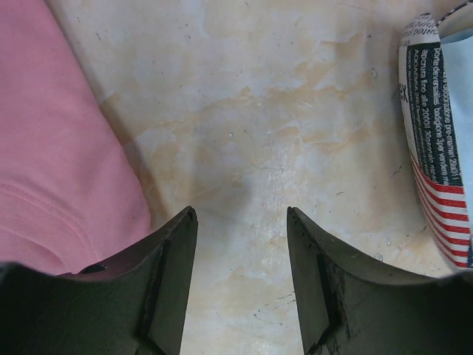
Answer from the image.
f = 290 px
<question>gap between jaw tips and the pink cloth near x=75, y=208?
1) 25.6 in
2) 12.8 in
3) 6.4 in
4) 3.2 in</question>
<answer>4</answer>
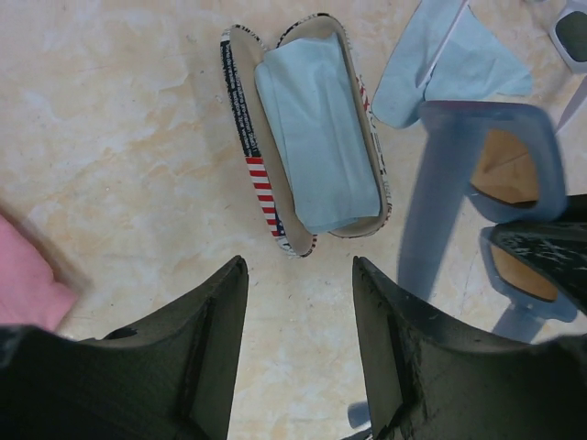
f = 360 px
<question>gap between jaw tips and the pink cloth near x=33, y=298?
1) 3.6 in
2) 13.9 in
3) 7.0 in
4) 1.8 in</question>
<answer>3</answer>
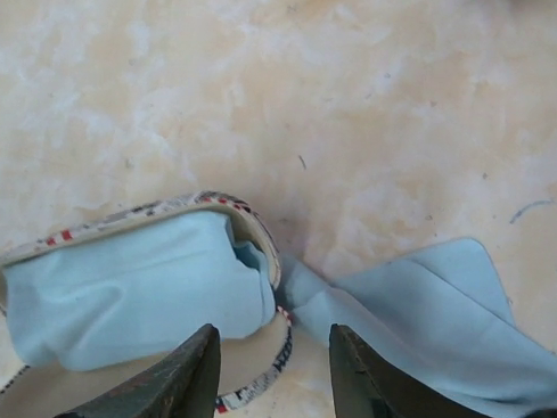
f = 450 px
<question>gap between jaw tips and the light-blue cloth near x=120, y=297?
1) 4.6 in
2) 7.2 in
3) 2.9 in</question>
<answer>1</answer>
